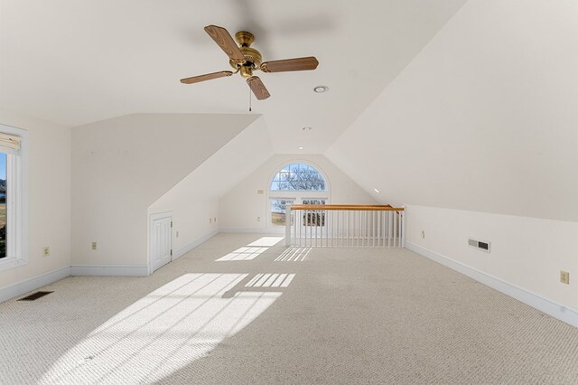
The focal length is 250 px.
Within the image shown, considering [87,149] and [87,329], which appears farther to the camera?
[87,149]

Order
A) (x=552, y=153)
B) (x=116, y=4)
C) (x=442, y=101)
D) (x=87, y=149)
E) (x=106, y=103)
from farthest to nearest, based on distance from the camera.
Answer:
(x=87, y=149) → (x=106, y=103) → (x=442, y=101) → (x=552, y=153) → (x=116, y=4)

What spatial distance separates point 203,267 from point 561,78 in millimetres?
4463

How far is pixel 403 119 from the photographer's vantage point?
3.05m

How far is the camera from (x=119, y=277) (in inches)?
141

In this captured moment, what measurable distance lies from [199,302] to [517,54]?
3440 mm

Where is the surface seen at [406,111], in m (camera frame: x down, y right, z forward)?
(-0.92, 1.34, 2.88)

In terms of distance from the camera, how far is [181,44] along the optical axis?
6.35 ft

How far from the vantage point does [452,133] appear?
2.62m

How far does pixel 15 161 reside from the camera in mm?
2947

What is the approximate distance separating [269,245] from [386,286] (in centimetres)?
313

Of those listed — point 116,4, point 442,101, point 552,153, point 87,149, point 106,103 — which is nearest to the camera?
point 116,4

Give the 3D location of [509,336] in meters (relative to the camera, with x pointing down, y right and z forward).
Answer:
(1.23, 1.88, 2.17)

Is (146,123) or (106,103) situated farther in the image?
(146,123)

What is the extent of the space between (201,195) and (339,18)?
4.59 metres

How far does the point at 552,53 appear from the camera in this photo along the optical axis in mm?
1464

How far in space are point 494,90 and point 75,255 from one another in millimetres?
5204

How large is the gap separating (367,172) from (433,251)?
6.60 feet

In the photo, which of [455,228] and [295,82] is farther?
[455,228]

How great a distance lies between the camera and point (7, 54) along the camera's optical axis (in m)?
1.96

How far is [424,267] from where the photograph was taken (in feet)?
13.6

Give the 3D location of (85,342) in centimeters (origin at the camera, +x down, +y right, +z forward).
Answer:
(121, -165, 206)

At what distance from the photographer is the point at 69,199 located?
3611mm
